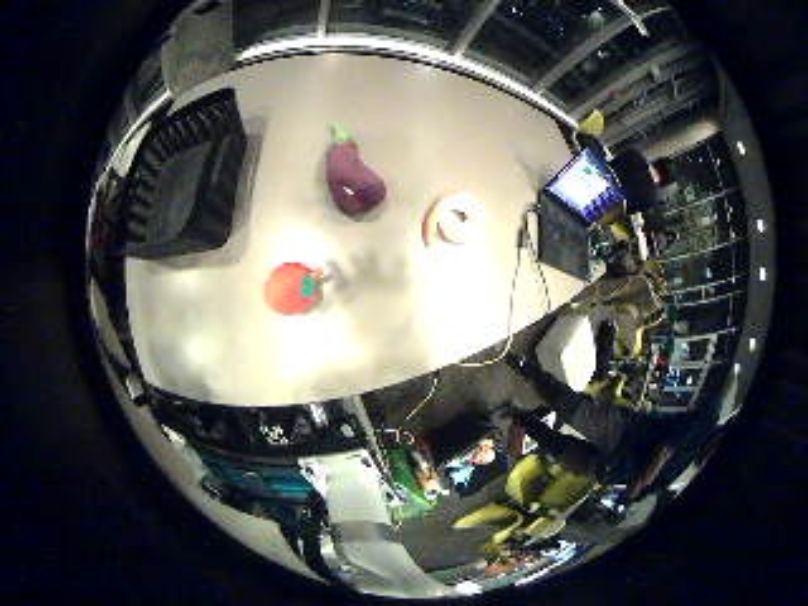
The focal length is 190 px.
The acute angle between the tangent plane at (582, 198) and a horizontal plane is 69°.
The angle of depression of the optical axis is 75°.
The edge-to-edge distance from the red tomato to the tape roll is 20.6 cm.
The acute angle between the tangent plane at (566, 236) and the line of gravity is 89°.
